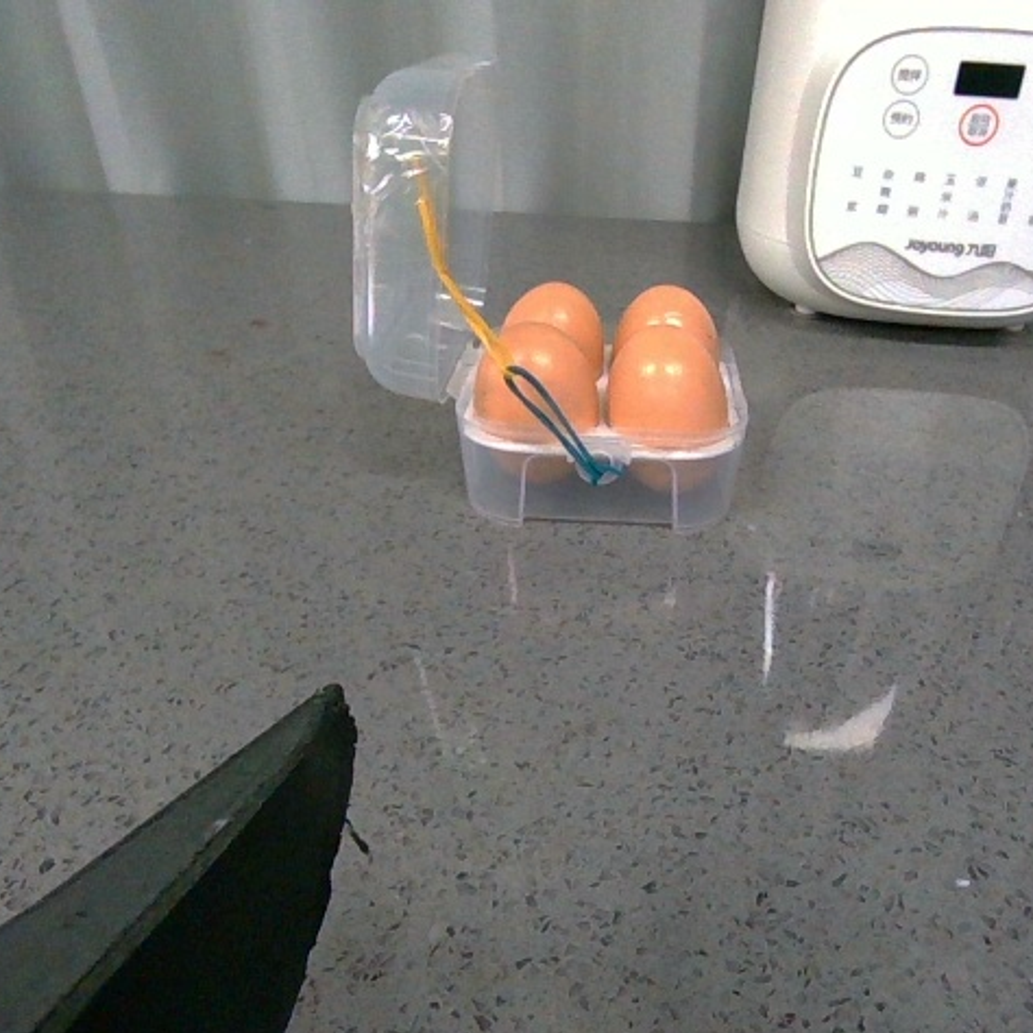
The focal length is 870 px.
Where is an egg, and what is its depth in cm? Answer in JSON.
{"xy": [558, 306], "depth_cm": 31.7}
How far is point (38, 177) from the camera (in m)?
0.701
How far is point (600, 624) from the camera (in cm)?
25.8
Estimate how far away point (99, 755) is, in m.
0.206
